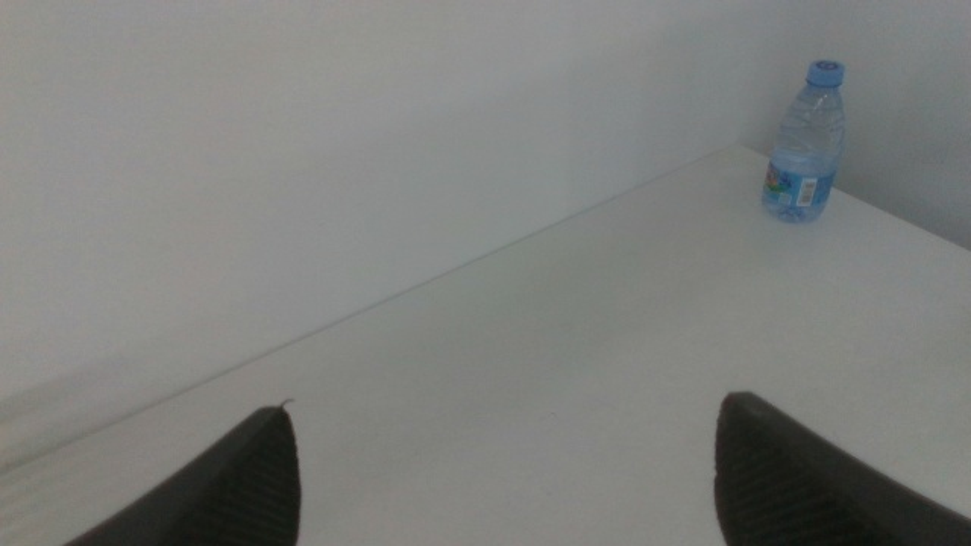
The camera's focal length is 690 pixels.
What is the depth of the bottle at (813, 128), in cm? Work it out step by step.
True size ≈ 15.9 cm
Opposite edges: (788, 220), (832, 60)
Size in pixels = sqrt((832 - 788)^2 + (220 - 60)^2) = 166 px
Distance = focal length * true size / size in pixels = 690 * 15.9 / 166 = 66.1 cm
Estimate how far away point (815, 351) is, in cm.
59.3
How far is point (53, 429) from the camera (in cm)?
56.3
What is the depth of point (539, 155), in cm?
69.9
